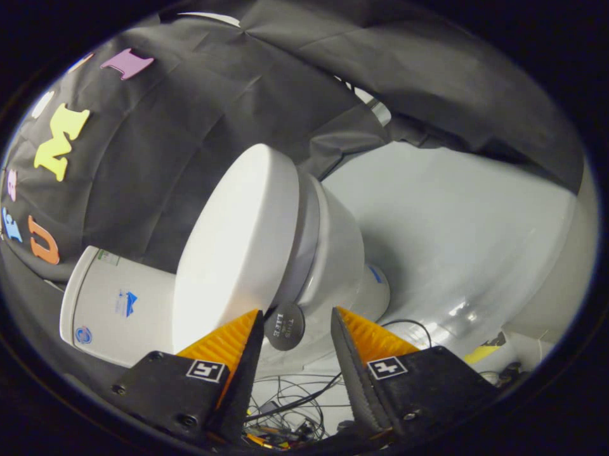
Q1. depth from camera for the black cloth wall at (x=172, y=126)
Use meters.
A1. The camera is 0.624 m from the black cloth wall at (x=172, y=126).

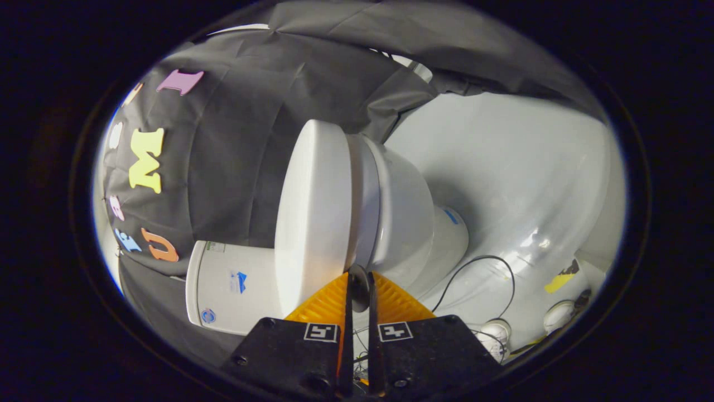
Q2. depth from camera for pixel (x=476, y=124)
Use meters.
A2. The camera is 0.498 m from pixel (x=476, y=124).

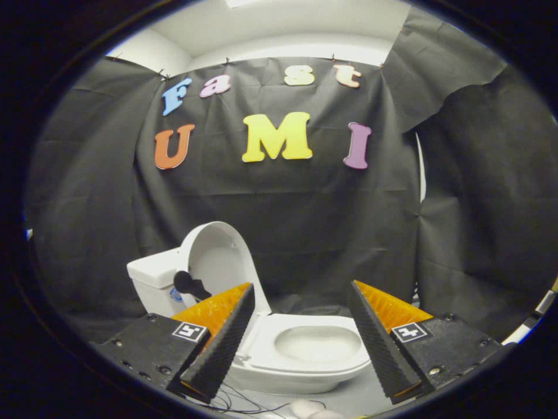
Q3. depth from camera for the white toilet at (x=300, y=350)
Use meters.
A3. The camera is 0.434 m from the white toilet at (x=300, y=350).

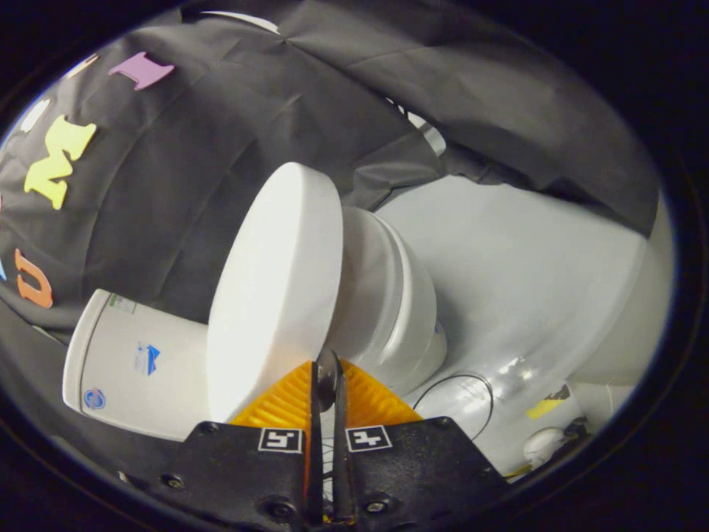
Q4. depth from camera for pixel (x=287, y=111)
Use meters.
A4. The camera is 0.660 m from pixel (x=287, y=111).

